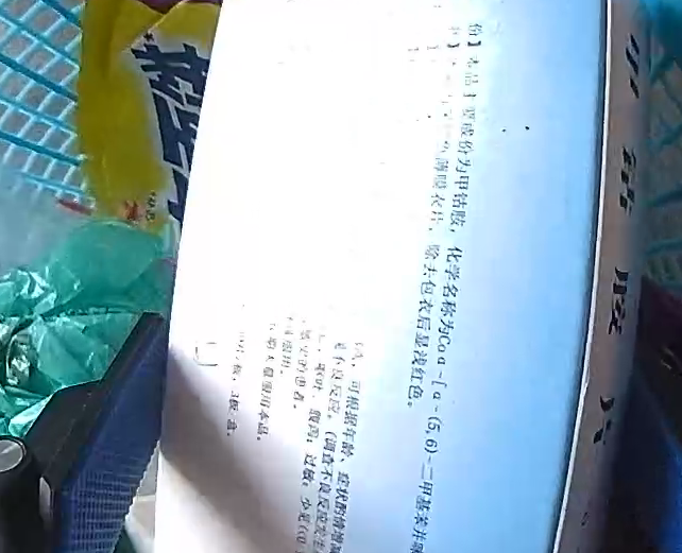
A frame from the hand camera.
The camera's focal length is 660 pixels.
How distant is the point at (460, 505) from the point at (276, 196)? (Unit: centimeters) Tell me briefly.
Answer: It comes to 5.3 cm.
Is the point at (460, 505) less than 6 cm out from the lens?
Answer: nope
Give me the direct distance from the point at (615, 142) to the point at (599, 393). (Unit: centimeters) Tell me briefly.
Answer: Looks like 3.2 cm.
